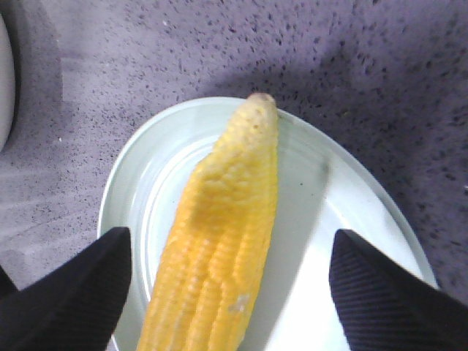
<question>If the gripper were to line up with the cream plate at (329, 193), would it shift left or right?</question>
<answer>right</answer>
<question>The golden cob at (210, 270) within 5 centimeters of the fingers' ends? Answer yes or no.</question>
<answer>yes</answer>
<question>Please tell me how far I should go up or down in the gripper frame to center on the cream plate at (329, 193). (in centimeters)</question>
<answer>up: 0.5 centimeters</answer>
<question>How far does the hand need to go straight ahead to be even with the cream plate at (329, 193) (centimeters)?</question>
<answer>3.4 centimeters</answer>
